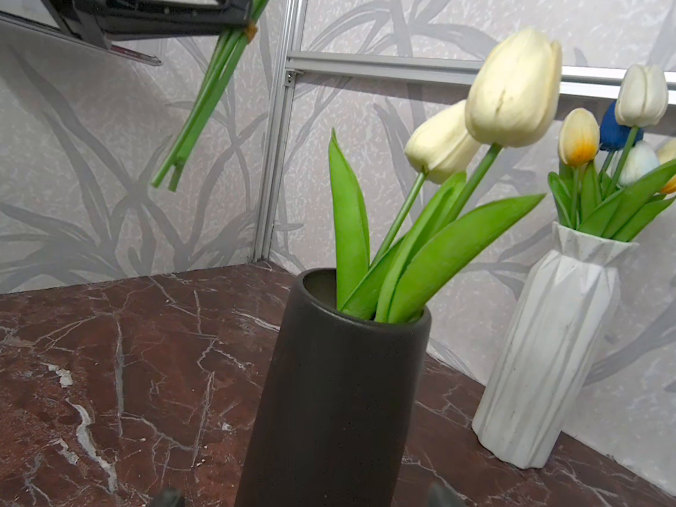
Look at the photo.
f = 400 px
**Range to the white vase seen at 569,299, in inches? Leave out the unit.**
14.9

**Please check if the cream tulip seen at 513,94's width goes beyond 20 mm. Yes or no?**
Yes.

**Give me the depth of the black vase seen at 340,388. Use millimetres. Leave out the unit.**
182

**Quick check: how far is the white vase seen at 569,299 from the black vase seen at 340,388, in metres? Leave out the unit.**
0.310

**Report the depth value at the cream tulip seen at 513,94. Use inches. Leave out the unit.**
6.6

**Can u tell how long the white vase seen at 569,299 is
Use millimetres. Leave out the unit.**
237

